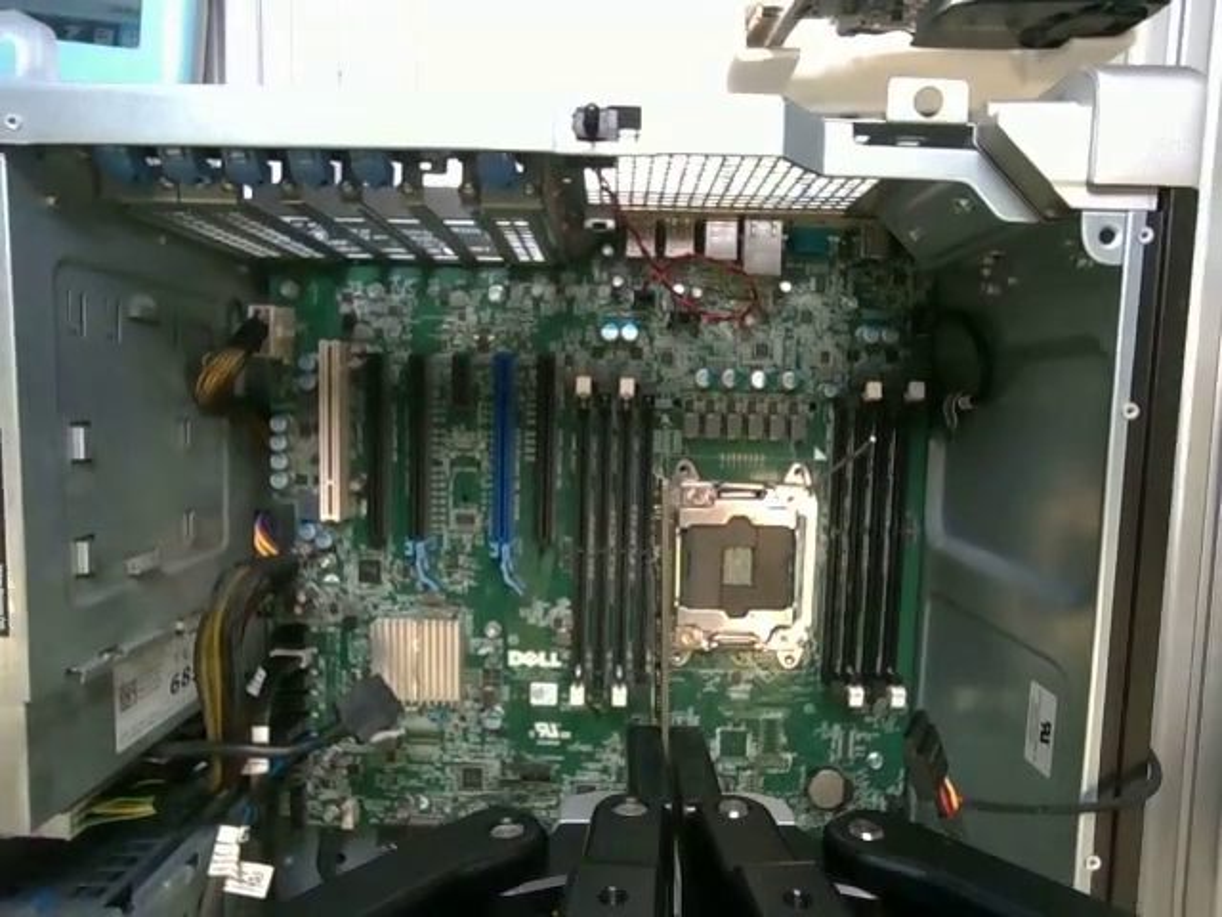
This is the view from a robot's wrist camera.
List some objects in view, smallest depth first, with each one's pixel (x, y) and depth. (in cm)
black cable connector: [251, 335], 30.9 cm
black cable connector: [369, 707], 32.0 cm
teal plastic container: [86, 41], 34.0 cm
black memory slot: [417, 386], 36.6 cm
black memory slot: [377, 428], 36.7 cm
black memory slot: [545, 417], 36.8 cm
blue expansion slot: [501, 530], 36.9 cm
black memory slot: [898, 469], 37.0 cm
black memory slot: [854, 470], 37.1 cm
black memory slot: [625, 478], 37.1 cm
black memory slot: [875, 507], 37.2 cm
green computer motherboard: [476, 470], 37.3 cm
black memory slot: [602, 518], 37.3 cm
silver CPU socket: [743, 568], 37.4 cm
black memory slot: [833, 612], 37.6 cm
black memory slot: [644, 616], 37.6 cm
black memory slot: [581, 656], 37.7 cm

